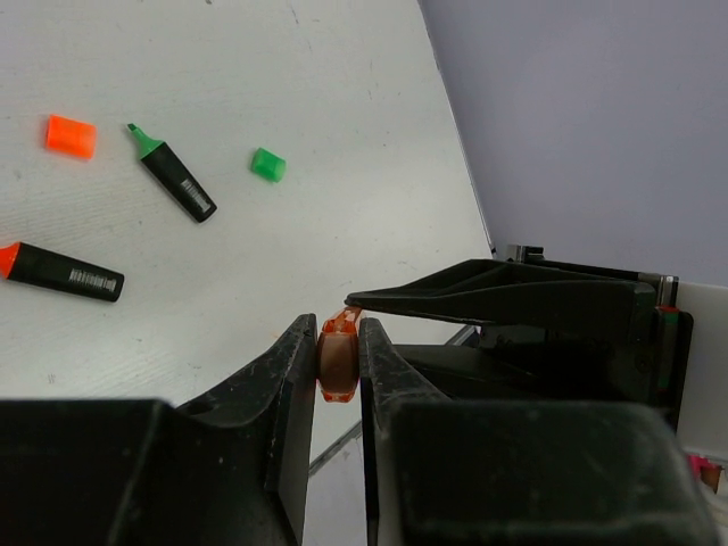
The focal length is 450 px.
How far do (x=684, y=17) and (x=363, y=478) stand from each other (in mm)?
694

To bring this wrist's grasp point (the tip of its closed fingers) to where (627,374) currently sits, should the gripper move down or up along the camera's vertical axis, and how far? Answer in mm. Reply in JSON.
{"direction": "down", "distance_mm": 18}

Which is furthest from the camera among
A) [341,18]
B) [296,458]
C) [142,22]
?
[341,18]

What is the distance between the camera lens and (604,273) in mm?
181

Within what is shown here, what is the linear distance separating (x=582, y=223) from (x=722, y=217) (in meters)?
0.179

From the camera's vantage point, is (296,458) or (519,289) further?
(519,289)

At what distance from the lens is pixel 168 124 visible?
40.4 cm

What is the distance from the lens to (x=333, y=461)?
499 mm

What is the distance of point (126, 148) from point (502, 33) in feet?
1.944

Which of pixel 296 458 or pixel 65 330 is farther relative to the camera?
pixel 65 330

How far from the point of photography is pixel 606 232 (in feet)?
2.324

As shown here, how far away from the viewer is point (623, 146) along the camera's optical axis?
648mm

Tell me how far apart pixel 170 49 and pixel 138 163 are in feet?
0.384

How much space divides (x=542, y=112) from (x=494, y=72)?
102mm

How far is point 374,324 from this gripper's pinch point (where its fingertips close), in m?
0.017

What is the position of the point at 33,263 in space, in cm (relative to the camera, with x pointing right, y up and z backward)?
(-22.8, 1.0, -31.2)

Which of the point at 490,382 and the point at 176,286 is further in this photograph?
the point at 176,286

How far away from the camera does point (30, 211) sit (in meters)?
0.326

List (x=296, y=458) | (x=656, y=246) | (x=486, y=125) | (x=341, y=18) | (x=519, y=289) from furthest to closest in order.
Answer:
(x=486, y=125) > (x=656, y=246) > (x=341, y=18) > (x=519, y=289) > (x=296, y=458)

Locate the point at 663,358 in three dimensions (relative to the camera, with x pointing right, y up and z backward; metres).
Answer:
(0.105, -0.028, -0.151)

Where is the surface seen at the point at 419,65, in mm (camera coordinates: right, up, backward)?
(98, 325, -682)

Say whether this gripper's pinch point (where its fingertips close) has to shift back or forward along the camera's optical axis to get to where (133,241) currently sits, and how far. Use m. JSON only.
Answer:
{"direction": "forward", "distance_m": 0.225}

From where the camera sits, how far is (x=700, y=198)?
0.614 metres

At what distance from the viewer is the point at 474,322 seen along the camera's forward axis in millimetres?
189

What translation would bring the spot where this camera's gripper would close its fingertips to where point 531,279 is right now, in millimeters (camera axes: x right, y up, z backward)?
(84, 16, -49)

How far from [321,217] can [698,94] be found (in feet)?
1.695

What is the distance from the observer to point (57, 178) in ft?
1.113
